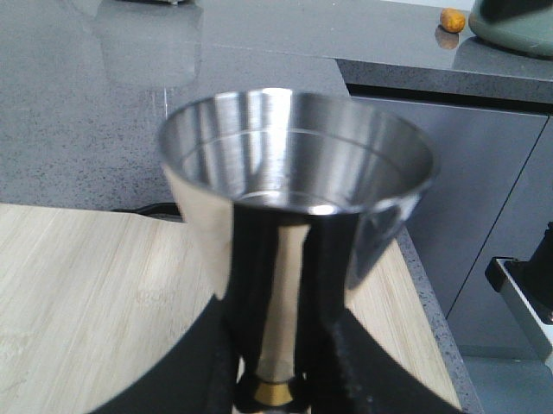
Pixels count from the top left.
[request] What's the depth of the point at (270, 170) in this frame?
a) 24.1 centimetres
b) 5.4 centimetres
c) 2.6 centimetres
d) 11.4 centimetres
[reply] d
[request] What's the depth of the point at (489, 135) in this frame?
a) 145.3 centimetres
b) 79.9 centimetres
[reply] b
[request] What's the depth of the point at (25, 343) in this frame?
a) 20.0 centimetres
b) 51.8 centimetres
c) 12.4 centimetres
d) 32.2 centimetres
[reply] a
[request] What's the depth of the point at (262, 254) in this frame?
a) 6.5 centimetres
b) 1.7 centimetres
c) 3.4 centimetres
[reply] a
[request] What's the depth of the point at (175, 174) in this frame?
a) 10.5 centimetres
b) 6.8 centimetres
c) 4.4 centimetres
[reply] b
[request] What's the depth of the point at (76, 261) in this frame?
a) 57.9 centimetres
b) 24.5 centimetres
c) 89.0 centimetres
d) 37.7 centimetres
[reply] b
